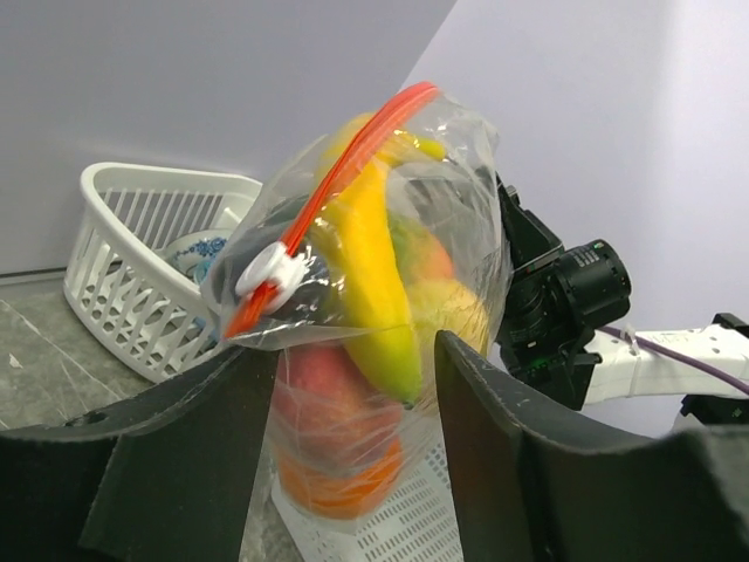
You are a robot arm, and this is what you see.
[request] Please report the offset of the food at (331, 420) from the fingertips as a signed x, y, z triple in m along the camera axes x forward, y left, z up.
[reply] (0.007, 0.008, -0.029)
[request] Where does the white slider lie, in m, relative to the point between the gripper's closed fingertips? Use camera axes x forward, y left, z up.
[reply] (-0.027, 0.021, 0.022)
